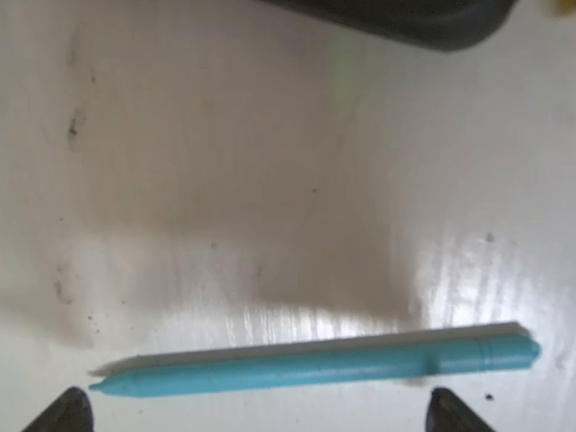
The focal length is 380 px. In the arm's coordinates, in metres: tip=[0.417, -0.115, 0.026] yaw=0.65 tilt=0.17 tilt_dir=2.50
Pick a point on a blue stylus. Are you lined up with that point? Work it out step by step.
Blue stylus: pixel (345, 359)
Where the gripper would land: (261, 378)
Gap right in the image ≈ 0.022 m
Gap up in the image ≈ 0.007 m
Image right, in the arm's axes = (cos(yaw), sin(yaw)) = (cos(0.65), sin(0.65)) = (0.796, 0.605)
Image up, in the arm's axes = (-sin(yaw), cos(yaw)) = (-0.605, 0.796)
Move = gap right × image right + gap up × image up = 0.022 × (0.796, 0.605) + 0.007 × (-0.605, 0.796) = (0.013, 0.019) m
Target = tip + move = (0.417, -0.115) + (0.013, 0.019) = (0.430, -0.096) m
Distance to move = √(0.013² + 0.019²) = 0.023 m
Lined up (within 0.02 m)? 0.023 ≥ 0.02, so no
